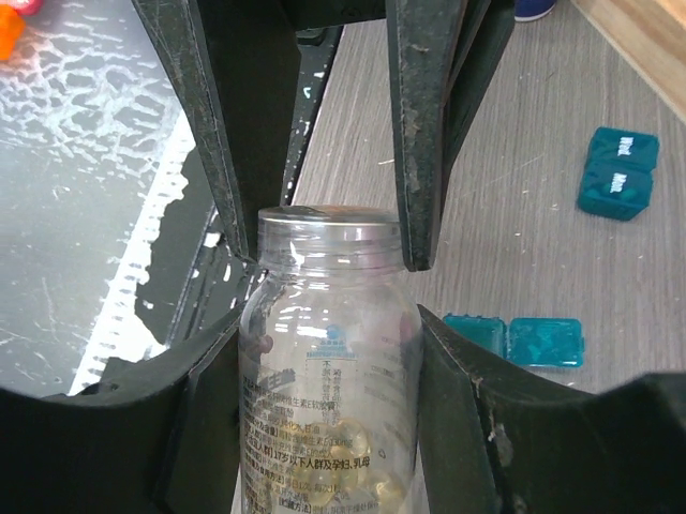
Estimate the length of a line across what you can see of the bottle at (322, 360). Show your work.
Actual size ≈ 4.7 cm
Opposite edges: (239, 360), (421, 360)
Size in the image = 421 - 239 = 182 px
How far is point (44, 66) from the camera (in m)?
0.443
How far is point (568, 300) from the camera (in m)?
0.277
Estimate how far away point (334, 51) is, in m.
0.385
